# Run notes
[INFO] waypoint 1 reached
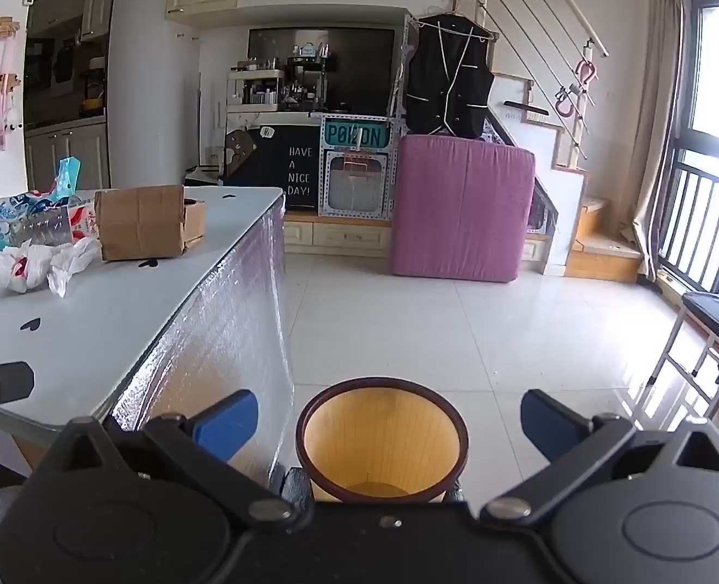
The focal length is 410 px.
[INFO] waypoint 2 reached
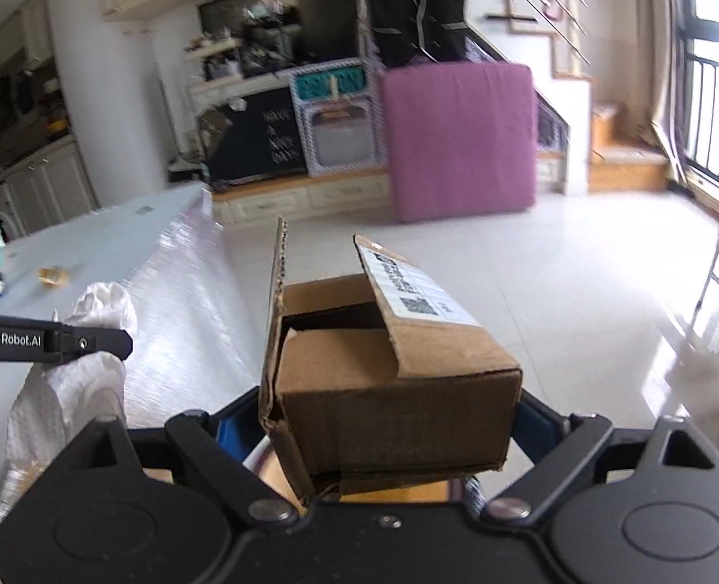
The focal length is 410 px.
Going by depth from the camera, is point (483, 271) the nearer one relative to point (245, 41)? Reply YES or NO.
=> YES
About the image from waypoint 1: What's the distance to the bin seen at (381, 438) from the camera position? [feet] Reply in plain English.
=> Around 2.4 feet.
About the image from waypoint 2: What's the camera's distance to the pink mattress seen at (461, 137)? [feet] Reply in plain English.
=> Estimated at 5.9 feet.
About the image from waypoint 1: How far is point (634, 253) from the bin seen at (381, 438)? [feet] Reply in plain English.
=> Around 8.2 feet.
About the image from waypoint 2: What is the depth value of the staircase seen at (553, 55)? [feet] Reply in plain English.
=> It's roughly 5.6 feet from the lens.
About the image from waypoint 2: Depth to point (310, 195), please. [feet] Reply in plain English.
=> Around 7.4 feet.
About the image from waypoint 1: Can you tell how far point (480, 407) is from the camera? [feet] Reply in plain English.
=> 4.5 feet or so.
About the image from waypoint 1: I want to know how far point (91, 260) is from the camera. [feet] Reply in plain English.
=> Estimated at 1.5 feet.
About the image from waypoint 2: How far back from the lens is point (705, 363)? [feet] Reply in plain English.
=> 3.2 feet or so.
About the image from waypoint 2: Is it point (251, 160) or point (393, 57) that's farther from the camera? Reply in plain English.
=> Point (251, 160) is further.
